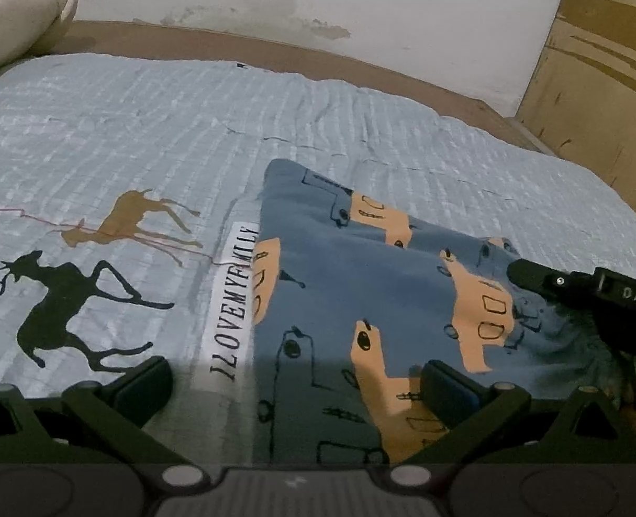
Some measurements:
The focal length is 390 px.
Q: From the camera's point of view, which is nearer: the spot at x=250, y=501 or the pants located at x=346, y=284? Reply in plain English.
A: Of the spot at x=250, y=501 and the pants located at x=346, y=284, the lower depth value goes to the spot at x=250, y=501.
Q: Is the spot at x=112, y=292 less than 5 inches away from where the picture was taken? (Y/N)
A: N.
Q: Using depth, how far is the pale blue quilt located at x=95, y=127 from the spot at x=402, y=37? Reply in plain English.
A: A string stretched from the pale blue quilt located at x=95, y=127 to the spot at x=402, y=37 would measure 48.7 inches.
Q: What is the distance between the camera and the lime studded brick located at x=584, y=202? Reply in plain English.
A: This photo doesn't show any lime studded brick.
